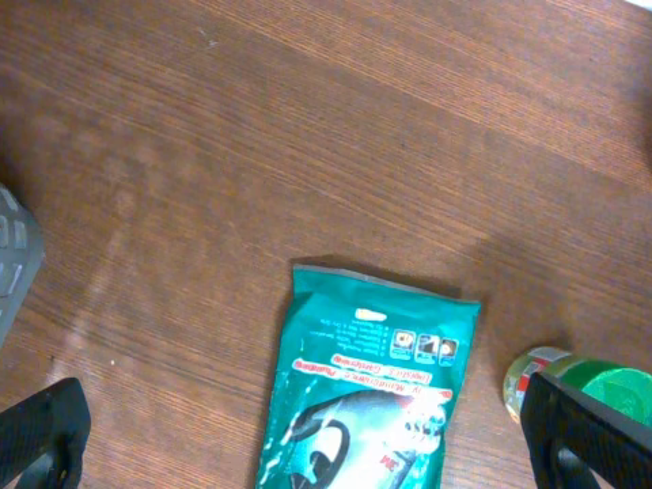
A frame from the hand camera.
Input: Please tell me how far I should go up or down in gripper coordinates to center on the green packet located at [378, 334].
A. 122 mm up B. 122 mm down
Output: B
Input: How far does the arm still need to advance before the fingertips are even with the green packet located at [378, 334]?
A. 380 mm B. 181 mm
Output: B
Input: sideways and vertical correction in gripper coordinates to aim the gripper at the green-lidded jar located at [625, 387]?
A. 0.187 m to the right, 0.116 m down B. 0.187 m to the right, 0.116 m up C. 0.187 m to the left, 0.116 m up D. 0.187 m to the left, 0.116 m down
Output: A
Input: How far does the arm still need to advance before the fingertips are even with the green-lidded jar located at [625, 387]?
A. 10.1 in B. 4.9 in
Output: B
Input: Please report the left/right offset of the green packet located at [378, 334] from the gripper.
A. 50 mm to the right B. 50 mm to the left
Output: A
